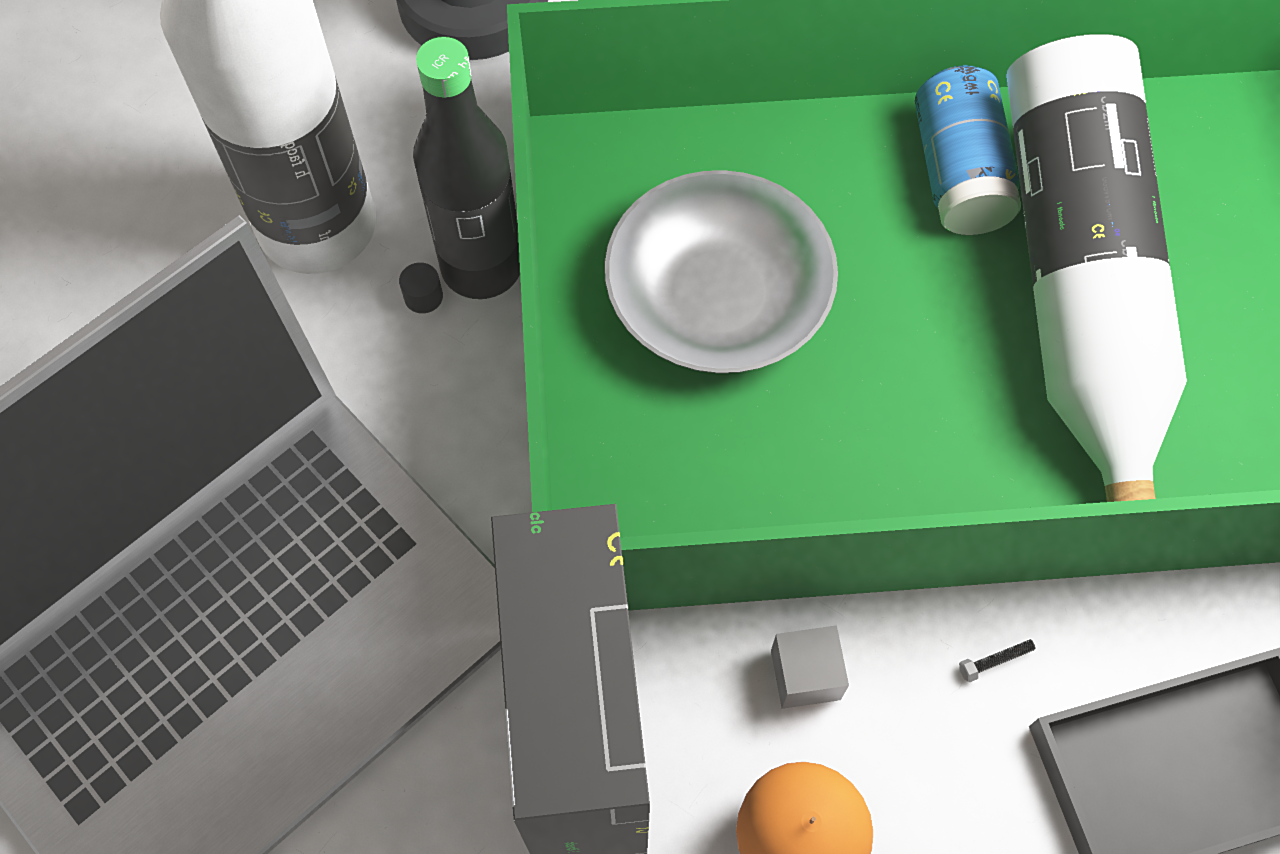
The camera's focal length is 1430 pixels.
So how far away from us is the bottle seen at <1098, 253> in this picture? 924 millimeters
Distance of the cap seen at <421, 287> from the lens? 1003 millimeters
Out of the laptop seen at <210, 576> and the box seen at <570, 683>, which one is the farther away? The laptop
